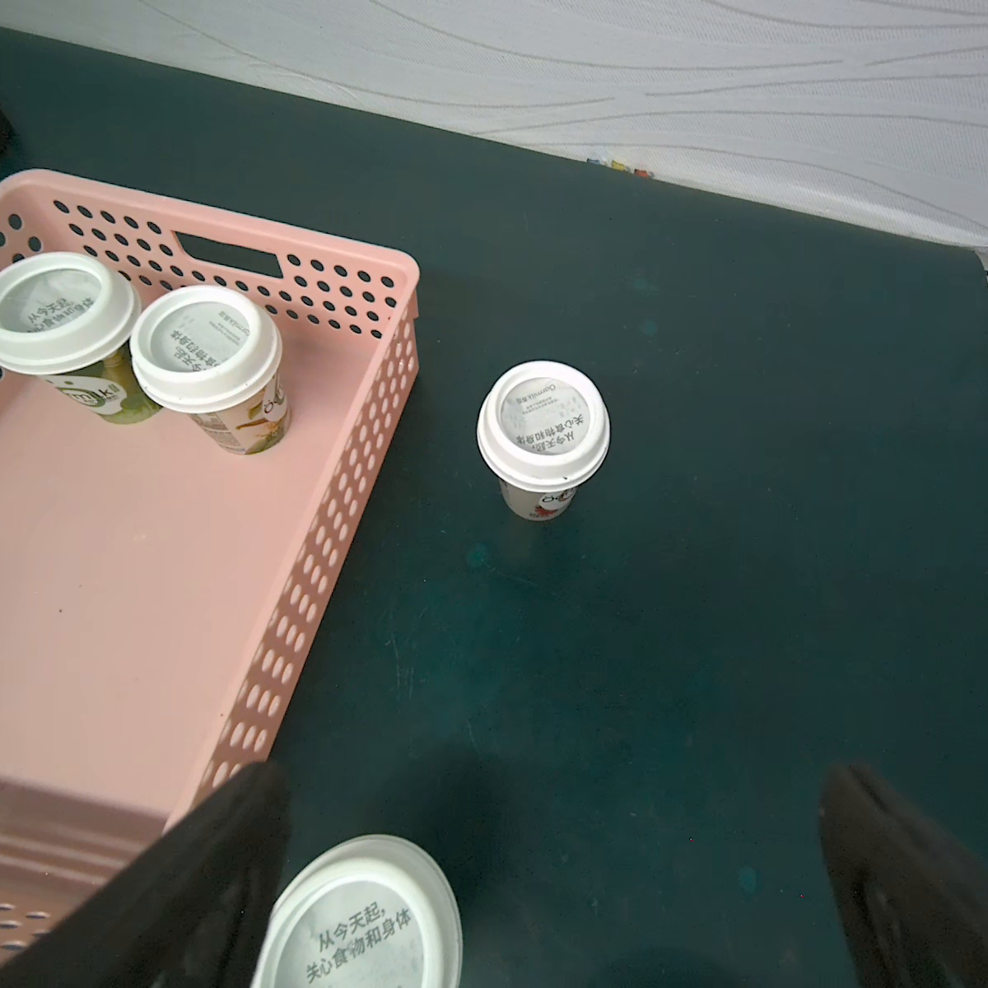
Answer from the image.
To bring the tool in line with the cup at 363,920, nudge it left.
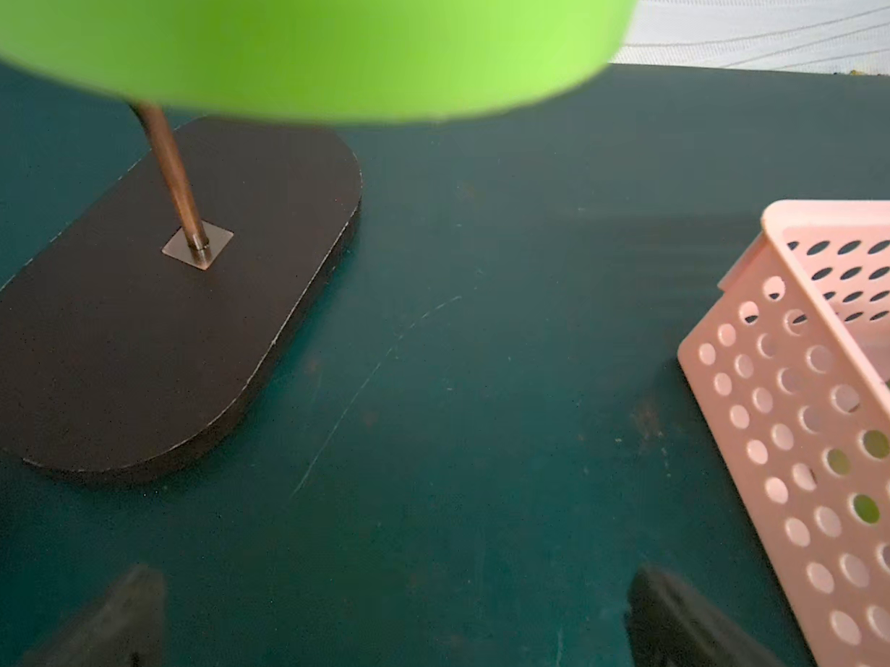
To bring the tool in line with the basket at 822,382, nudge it right.
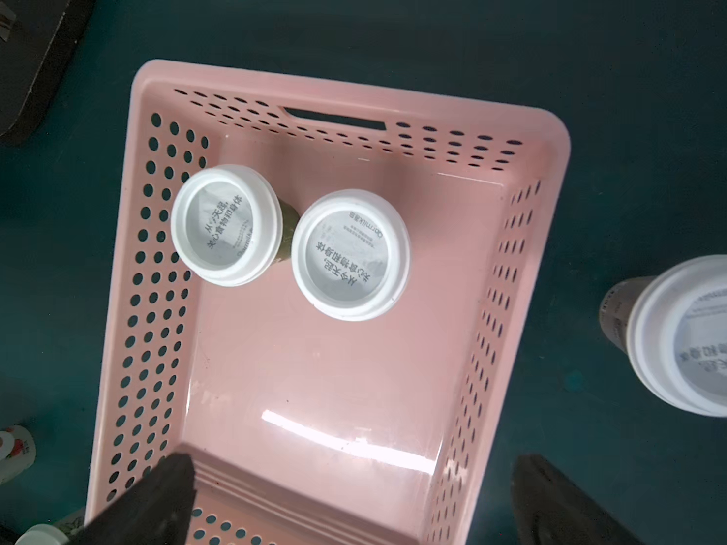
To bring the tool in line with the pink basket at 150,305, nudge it left.
